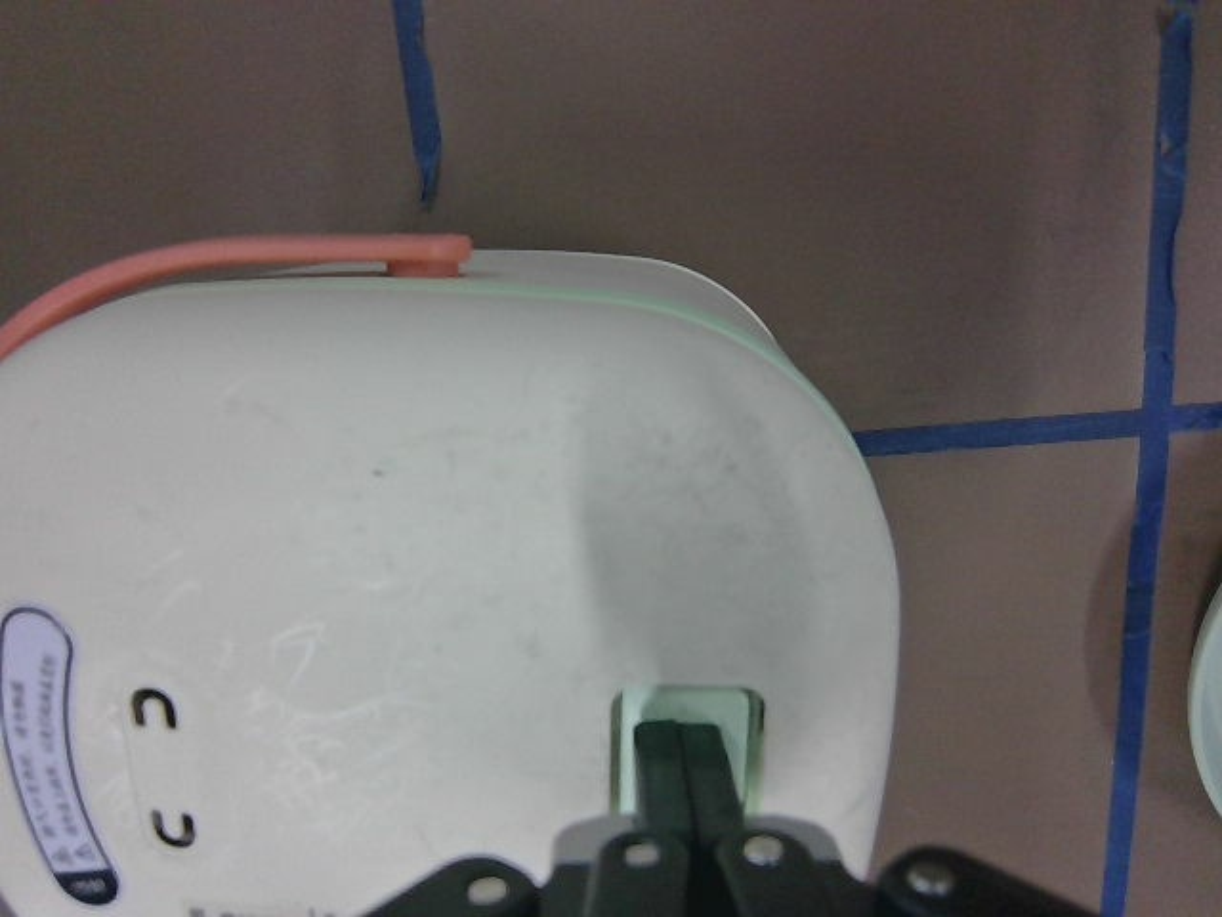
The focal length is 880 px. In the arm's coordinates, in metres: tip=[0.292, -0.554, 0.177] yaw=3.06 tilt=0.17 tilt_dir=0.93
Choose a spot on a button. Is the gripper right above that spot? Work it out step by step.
Button: pixel (688, 703)
Spot straight below the gripper: (692, 501)
Error right in the picture ≈ 0.001 m
Error up in the picture ≈ 0.021 m (measured parallel to the ground, though from here the point appears below the landing spot)
Picture right, in the arm's axes = (cos(yaw), sin(yaw)) = (cos(3.06), sin(3.06)) = (-0.997, 0.082)
Picture up, in the arm's axes = (-sin(yaw), cos(yaw)) = (-0.082, -0.997)
Move = error right · picture right + error up · picture up = 0.001 · (-0.997, 0.082) + 0.021 · (-0.082, -0.997) = (-0.003, -0.021) m
Target = tip + move = (0.292, -0.554) + (-0.003, -0.021) = (0.289, -0.575) m
Length of the move = √((-0.003)² + (-0.021)²) = 0.021 m
Lined up (within 0.02 m)? 0.021 ≥ 0.02, so no
